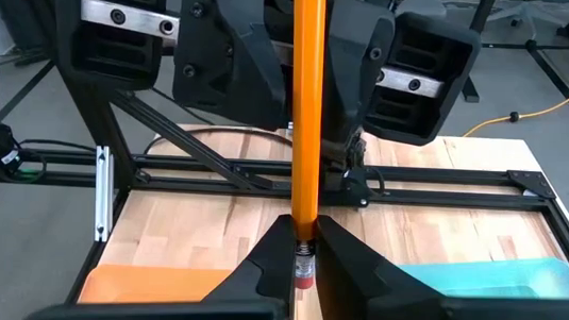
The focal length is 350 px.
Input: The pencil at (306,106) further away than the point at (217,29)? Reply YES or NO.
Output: NO
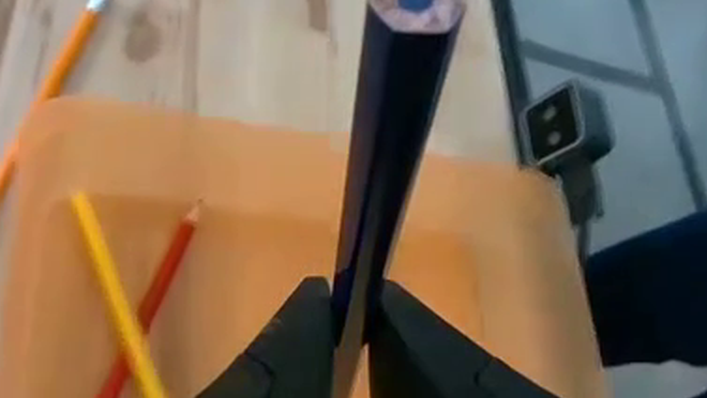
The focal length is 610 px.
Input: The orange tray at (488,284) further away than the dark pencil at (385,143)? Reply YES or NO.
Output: YES
